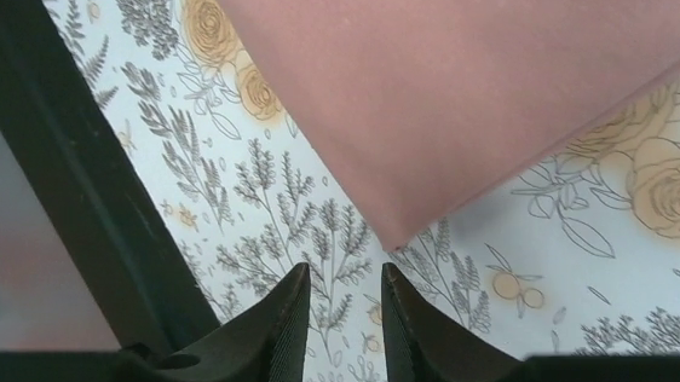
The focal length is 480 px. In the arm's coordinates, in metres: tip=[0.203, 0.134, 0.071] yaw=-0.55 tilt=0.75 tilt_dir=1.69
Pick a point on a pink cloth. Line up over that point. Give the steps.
Pink cloth: pixel (438, 50)
Going straight down, the gripper lands at: (410, 225)
Error right in the image ≈ 0.010 m
Error up in the image ≈ 0.067 m
Image right, in the arm's axes = (cos(yaw), sin(yaw)) = (cos(-0.55), sin(-0.55)) = (0.853, -0.523)
Image up, in the arm's axes = (-sin(yaw), cos(yaw)) = (0.523, 0.853)
Move = error right · image right + error up · image up = 0.010 · (0.853, -0.523) + 0.067 · (0.523, 0.853) = (0.044, 0.052) m
Goal = tip + move = (0.203, 0.134) + (0.044, 0.052) = (0.247, 0.186) m
Length of the move = √(0.044² + 0.052²) = 0.068 m
Lined up to begin with (within 0.02 m)? 0.068 ≥ 0.02, so no
